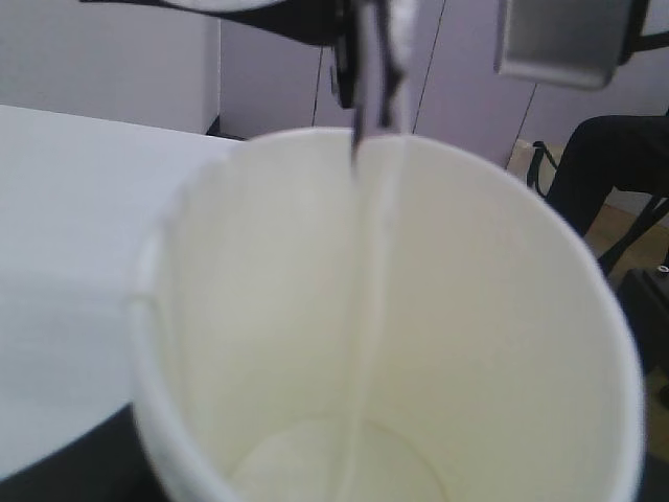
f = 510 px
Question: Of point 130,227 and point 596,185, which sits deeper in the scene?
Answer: Point 596,185.

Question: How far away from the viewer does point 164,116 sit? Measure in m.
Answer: Around 1.31 metres.

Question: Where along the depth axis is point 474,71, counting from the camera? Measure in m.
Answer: Around 1.81 metres.

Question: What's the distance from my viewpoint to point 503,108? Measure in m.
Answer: Around 1.90 metres.

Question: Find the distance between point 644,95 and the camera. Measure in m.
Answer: Around 1.87 metres.

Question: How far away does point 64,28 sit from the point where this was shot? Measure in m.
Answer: Around 0.79 metres.

